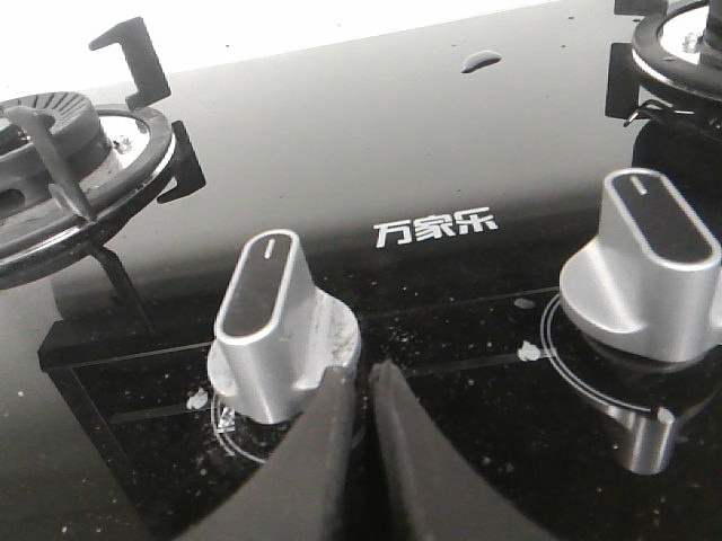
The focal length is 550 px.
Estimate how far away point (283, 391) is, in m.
0.142
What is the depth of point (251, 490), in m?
0.065
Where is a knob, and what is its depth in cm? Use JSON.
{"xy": [282, 329], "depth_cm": 13.6}
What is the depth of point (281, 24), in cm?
52.3
